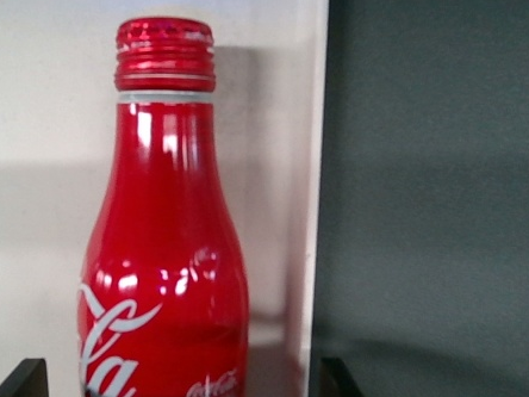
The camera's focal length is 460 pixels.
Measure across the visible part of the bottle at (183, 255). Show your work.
Real span ≈ 4.6 cm
Opposite edges: (86, 255), (241, 255)
Apparent span = 241 - 86 = 155 px
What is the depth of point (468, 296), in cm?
15.3
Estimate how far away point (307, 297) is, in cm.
16.2
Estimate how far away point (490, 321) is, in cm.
15.3
